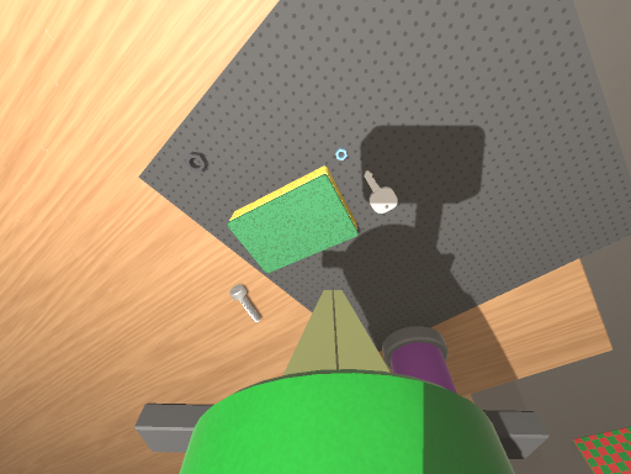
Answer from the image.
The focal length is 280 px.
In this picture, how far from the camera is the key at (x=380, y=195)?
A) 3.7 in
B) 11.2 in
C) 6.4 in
B)
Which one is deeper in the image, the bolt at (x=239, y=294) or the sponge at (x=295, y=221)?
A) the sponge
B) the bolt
B)
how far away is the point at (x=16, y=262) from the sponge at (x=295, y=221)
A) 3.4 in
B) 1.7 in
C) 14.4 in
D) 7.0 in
C)
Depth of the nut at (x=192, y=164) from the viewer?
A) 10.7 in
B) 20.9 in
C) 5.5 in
A)
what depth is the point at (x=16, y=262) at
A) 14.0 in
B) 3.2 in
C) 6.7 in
A)
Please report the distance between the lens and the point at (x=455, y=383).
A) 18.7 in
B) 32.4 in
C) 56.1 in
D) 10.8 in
A)
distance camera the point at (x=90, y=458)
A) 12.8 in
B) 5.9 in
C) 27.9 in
C)
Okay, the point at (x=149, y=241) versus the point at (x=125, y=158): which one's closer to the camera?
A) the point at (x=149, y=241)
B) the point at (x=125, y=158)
B)
